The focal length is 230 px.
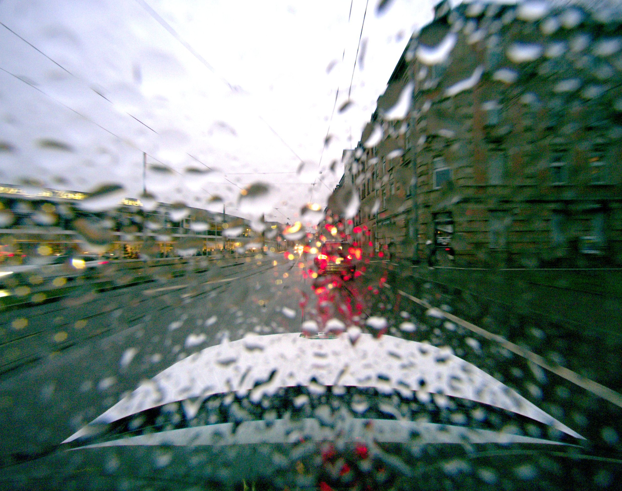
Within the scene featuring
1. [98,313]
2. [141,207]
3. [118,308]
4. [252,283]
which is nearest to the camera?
[98,313]

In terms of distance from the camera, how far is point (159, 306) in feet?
19.1

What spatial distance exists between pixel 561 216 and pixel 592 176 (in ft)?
9.85

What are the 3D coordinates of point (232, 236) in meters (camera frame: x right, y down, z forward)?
(-14.99, -1.26, 41.92)

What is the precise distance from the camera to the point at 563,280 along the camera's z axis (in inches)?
334

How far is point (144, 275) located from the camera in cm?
1209

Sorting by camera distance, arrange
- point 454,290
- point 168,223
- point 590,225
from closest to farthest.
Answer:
point 454,290, point 590,225, point 168,223

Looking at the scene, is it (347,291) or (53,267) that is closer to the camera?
(347,291)

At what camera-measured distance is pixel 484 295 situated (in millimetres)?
6927

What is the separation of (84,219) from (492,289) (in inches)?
1307

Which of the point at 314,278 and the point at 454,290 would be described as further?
the point at 314,278

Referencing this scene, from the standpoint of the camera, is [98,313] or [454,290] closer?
[98,313]

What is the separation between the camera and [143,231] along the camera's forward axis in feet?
86.9

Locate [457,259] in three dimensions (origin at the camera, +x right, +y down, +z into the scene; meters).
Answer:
(8.81, 0.92, 14.40)

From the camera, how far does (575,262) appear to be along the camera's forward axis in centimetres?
1430

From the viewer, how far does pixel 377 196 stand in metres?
26.2

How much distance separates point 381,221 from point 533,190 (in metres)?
12.6

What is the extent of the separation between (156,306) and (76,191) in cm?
2667

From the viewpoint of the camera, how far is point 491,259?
562 inches

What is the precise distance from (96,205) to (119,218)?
2253 millimetres

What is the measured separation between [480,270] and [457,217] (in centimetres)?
382

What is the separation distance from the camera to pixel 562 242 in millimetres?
14674

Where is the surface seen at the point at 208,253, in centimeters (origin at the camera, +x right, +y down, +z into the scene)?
(-1650, 147, 3607)
